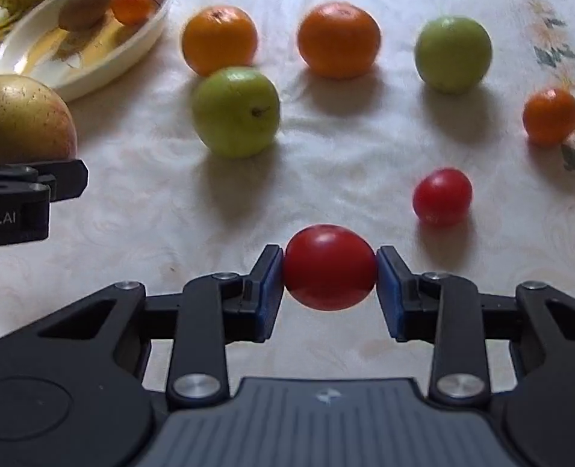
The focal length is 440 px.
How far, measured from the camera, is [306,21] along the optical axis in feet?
0.915

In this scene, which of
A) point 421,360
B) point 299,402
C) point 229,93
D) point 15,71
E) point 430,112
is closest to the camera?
point 299,402

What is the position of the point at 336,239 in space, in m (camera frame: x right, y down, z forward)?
(0.015, 0.002, 0.136)

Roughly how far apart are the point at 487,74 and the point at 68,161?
0.267 meters

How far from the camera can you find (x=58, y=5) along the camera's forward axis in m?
0.400

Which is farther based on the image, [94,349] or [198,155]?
[198,155]

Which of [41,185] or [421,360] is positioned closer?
[41,185]

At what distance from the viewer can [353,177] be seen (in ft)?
0.830

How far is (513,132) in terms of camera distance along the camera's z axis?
24.8 cm

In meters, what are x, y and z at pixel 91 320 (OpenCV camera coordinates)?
(-0.041, 0.020, 0.087)

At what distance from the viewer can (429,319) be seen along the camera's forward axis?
99 millimetres

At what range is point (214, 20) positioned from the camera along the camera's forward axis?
0.935 ft

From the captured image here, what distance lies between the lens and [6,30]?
82.6 cm

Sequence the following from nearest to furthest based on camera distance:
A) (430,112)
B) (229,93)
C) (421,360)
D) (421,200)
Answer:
(421,360) → (421,200) → (229,93) → (430,112)

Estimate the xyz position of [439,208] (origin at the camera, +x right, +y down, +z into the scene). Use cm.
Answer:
(7.5, -1.1, 21.4)

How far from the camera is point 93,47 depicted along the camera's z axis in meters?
0.367

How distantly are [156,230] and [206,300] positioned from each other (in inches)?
6.95

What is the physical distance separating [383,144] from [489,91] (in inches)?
3.40

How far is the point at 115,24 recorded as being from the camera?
0.381 metres

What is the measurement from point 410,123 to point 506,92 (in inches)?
2.91

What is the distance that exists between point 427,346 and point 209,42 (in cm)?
23.6

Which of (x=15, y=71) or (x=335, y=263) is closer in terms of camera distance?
(x=335, y=263)

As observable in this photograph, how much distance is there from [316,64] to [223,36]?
68mm
